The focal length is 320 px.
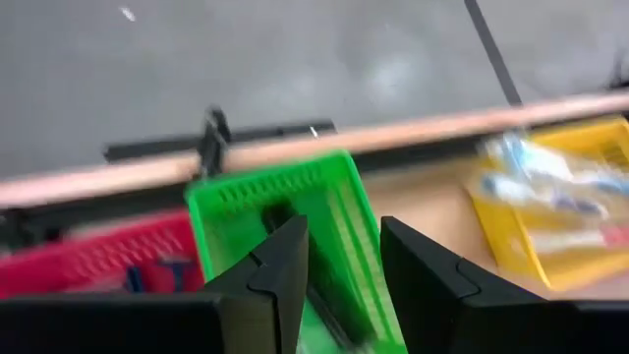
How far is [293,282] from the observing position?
0.075m

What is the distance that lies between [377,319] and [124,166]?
23.1 cm

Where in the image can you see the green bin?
[294, 212]

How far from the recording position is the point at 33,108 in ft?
3.615

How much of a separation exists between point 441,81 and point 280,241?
5.030ft

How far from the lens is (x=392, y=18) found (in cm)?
149.9

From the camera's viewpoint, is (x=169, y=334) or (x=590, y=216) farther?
(x=590, y=216)

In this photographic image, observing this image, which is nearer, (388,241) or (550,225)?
(388,241)

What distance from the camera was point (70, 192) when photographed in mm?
231

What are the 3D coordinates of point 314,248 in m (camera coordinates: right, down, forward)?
(-0.002, 0.054, 0.253)

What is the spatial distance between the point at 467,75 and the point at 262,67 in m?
0.934

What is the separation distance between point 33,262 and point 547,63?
6.574 feet

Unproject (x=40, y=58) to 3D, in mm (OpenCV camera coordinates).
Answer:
(-1022, -449, 1167)

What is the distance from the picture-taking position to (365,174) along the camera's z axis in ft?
0.944

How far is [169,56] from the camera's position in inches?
49.28

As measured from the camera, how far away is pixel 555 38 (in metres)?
1.625

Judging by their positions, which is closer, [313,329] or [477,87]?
[313,329]

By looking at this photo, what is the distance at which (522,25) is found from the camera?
5.315 feet
